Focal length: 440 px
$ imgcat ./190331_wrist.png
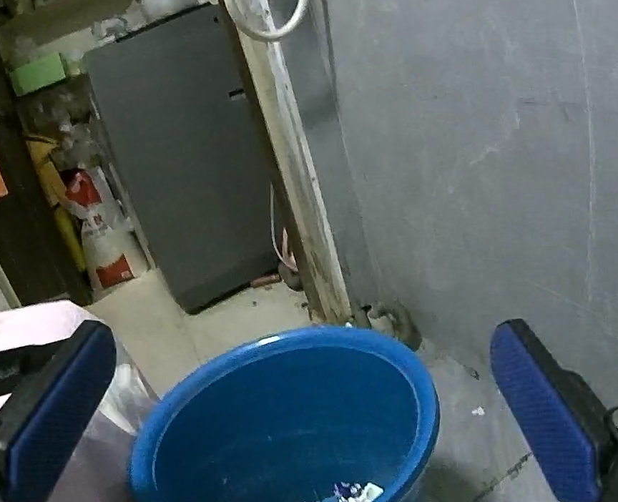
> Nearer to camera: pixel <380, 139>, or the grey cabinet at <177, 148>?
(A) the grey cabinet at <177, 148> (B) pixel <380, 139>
(B) pixel <380, 139>
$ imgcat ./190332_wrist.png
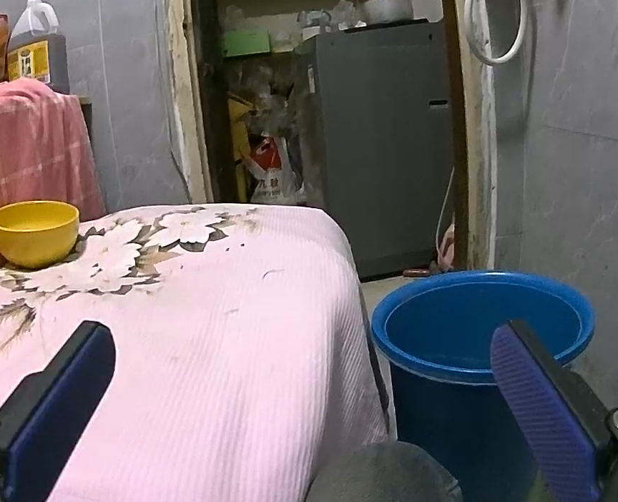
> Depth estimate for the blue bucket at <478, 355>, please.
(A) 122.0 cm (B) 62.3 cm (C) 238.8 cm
(B) 62.3 cm
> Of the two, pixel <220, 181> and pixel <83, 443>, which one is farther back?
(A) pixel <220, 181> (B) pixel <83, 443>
(A) pixel <220, 181>
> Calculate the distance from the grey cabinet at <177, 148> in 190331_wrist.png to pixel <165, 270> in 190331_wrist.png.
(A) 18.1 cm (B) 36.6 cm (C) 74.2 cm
(B) 36.6 cm
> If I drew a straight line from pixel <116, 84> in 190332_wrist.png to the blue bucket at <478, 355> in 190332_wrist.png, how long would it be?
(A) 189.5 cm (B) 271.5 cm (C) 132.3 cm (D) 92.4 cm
(D) 92.4 cm
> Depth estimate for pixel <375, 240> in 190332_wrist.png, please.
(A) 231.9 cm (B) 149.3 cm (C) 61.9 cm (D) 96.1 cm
(B) 149.3 cm
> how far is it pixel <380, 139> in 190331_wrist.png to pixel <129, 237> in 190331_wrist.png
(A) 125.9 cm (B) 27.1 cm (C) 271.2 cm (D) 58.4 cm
(A) 125.9 cm
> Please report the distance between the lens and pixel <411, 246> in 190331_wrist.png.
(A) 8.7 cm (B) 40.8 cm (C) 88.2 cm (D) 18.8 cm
(C) 88.2 cm
